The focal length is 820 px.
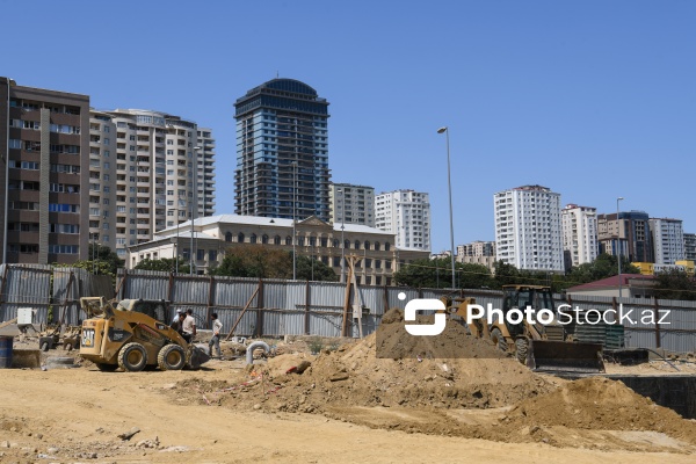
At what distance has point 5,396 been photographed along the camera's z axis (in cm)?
1541

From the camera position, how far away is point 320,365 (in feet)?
57.9

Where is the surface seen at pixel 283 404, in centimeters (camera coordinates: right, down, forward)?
(-121, 324, 1546)

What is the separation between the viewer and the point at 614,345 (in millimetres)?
34719

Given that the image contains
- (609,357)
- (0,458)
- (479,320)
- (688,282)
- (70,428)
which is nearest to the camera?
(0,458)

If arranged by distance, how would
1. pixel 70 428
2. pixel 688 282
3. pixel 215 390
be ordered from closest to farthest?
pixel 70 428, pixel 215 390, pixel 688 282

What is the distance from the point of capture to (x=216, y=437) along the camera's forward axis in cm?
1238

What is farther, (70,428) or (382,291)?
(382,291)

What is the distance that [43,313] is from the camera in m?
28.0

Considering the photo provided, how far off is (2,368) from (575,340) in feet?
54.3

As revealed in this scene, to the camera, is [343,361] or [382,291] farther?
[382,291]

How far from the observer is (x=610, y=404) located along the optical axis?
48.4ft

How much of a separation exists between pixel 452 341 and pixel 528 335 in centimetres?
642

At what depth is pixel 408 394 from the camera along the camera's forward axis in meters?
16.4

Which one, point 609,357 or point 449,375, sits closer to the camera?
point 449,375

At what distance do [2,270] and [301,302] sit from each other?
36.7ft

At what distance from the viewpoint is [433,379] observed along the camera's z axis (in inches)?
674

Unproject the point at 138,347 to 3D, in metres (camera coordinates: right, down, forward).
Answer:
(-5.21, 2.87, 20.44)

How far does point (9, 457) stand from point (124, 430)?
8.13 ft

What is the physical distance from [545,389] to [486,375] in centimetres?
136

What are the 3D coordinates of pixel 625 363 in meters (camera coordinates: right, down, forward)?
(10.13, 4.80, 29.98)

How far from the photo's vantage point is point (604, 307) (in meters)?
38.6

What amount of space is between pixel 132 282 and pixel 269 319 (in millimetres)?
5549
